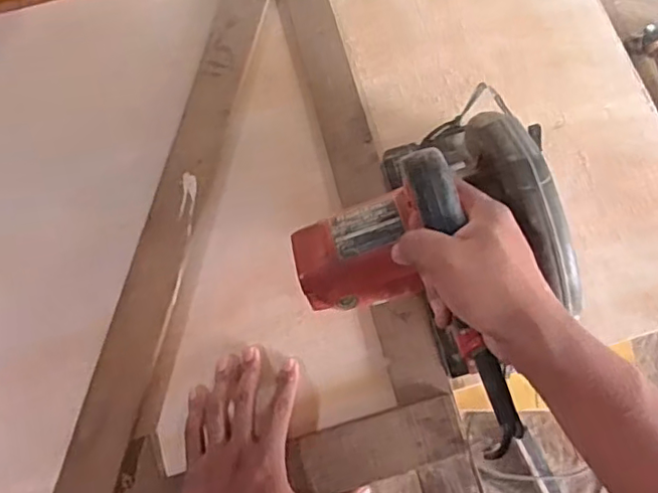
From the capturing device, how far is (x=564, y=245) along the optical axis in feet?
1.46

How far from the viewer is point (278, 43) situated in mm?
718

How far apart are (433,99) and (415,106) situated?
23 mm

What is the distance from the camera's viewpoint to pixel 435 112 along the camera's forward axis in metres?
0.68

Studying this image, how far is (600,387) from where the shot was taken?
0.36 meters

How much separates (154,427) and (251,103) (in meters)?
0.35

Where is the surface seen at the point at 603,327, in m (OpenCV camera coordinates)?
(0.271, 0.079, 0.591)

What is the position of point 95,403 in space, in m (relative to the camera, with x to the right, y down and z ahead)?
(-0.221, 0.147, 0.611)

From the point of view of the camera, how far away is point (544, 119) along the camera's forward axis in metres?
0.64

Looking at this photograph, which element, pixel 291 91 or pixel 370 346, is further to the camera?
pixel 291 91

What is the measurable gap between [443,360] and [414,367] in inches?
1.14

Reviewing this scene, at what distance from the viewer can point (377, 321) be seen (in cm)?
60.6

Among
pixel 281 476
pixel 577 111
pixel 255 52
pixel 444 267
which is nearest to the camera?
pixel 444 267

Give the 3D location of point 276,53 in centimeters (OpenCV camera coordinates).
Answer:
(-6.3, -23.2, 71.4)

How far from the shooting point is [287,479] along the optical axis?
56.3cm

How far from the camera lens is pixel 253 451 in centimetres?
55.6

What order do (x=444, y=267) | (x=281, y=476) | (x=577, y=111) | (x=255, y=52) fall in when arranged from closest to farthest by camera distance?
(x=444, y=267) < (x=281, y=476) < (x=577, y=111) < (x=255, y=52)

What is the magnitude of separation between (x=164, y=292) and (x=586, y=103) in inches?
19.48

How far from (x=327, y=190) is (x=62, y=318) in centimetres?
30.9

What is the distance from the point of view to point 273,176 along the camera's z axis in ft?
2.16

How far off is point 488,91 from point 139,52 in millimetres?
440

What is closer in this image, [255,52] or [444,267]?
[444,267]

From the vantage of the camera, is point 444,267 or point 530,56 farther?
point 530,56
